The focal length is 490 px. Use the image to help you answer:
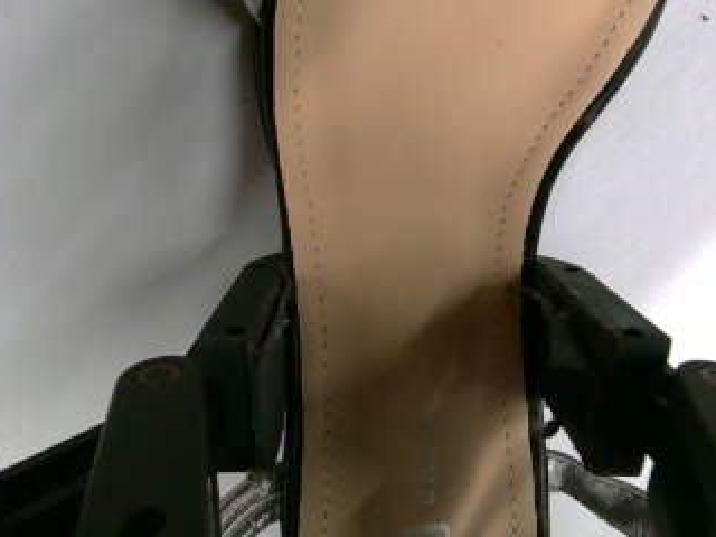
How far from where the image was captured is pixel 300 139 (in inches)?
3.38

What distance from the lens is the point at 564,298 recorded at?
84 millimetres

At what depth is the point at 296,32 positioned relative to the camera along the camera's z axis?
0.270 feet

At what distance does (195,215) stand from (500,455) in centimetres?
8.5

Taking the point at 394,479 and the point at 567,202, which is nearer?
the point at 394,479

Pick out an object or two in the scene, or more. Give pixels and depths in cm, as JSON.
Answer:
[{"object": "tan insole", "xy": [412, 224], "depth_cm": 8.9}]

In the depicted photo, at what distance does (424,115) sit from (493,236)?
0.025m

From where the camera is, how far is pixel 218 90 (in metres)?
0.110

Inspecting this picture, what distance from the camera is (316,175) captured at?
0.087 m

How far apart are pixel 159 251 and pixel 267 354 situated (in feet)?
0.188

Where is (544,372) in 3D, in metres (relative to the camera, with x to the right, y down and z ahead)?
(0.033, 0.018, 0.085)

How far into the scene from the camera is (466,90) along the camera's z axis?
85 mm

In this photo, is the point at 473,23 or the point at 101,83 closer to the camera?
the point at 473,23

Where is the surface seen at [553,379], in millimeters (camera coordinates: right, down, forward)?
(33, 19, 82)

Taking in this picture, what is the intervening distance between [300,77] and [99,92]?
0.174 ft

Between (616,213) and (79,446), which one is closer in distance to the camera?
(79,446)

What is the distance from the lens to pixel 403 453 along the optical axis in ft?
0.298

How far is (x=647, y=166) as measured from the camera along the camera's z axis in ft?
0.403
